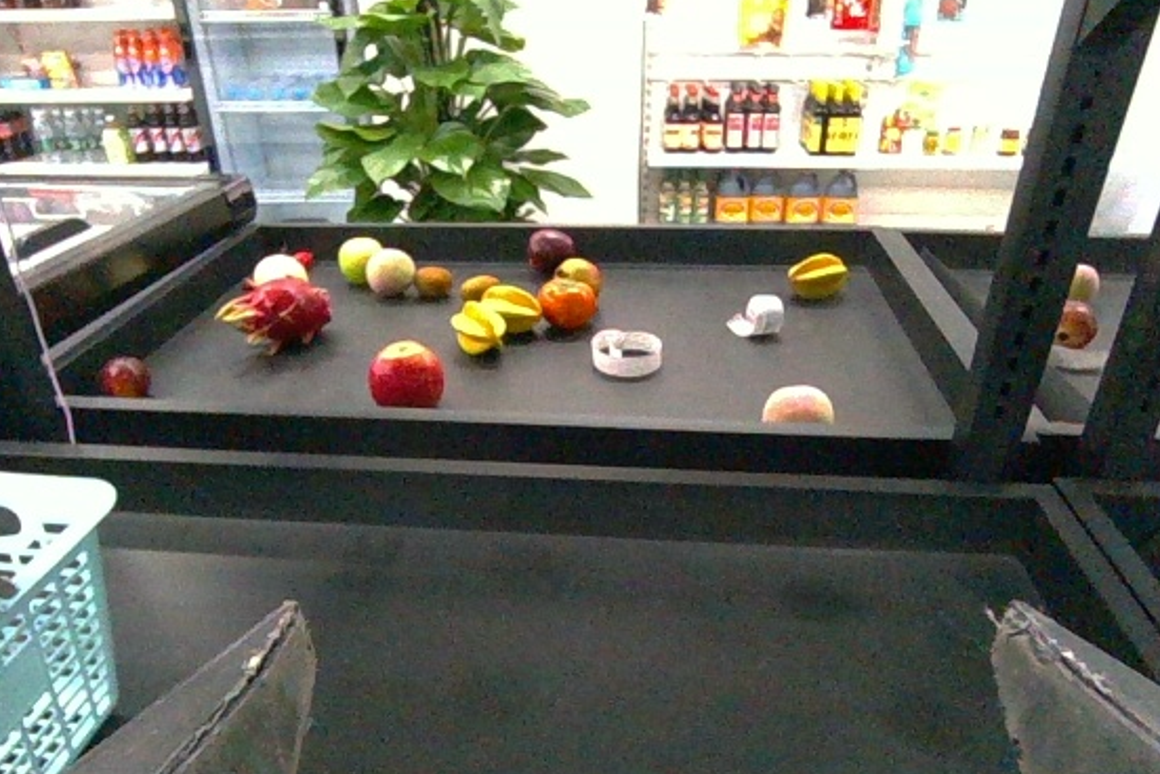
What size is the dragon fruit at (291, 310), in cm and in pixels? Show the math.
True span ≈ 13.9 cm
Edges: (237, 327), (328, 300)
Span in the image = √((328 − 237)² + (327 − 300)²) = 95 px
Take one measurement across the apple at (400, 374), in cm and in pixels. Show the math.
True span ≈ 9.6 cm
Edges: (368, 374), (444, 374)
Span in the image = 444 − 368 = 76 px
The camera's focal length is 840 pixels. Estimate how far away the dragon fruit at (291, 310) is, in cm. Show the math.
Depth = focal length × true span / span in the image = 840 × 13.9 / 95 = 122.9 cm
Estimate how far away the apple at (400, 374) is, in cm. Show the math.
Depth = focal length × true span / span in the image = 840 × 9.6 / 76 = 106.1 cm
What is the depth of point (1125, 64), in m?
0.615
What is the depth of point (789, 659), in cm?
69.5
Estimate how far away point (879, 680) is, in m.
0.672
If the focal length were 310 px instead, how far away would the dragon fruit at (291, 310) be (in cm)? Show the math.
Depth = focal length × true span / span in the image = 310 × 13.9 / 95 = 45.4 cm
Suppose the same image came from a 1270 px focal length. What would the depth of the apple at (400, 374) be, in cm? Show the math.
Depth = focal length × true span / span in the image = 1270 × 9.6 / 76 = 160.4 cm
